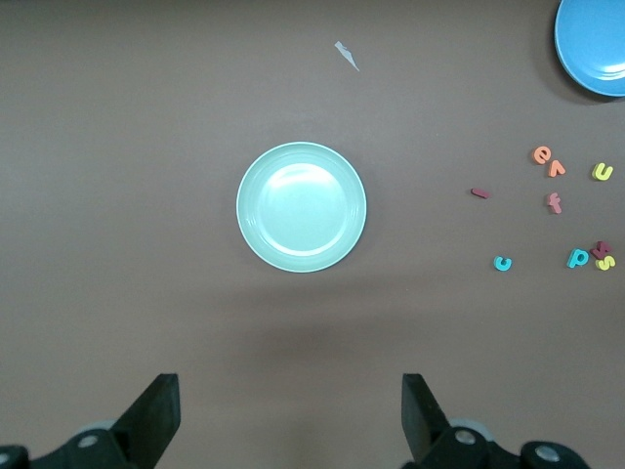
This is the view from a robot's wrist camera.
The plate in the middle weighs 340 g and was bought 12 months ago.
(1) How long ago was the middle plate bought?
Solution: 12 months ago
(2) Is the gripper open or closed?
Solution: Open
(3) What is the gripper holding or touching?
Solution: Nothing
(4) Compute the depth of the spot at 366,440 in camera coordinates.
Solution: It's 25.0 inches away.
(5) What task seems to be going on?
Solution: The robot seems to be set up to sort or move small colorful letter pieces, perhaps onto a plate.
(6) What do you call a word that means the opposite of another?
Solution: An antonym
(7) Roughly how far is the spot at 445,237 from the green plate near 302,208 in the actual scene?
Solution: It's about 9.2 inches.
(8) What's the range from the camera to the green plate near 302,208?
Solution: I'd say 23.4 inches.
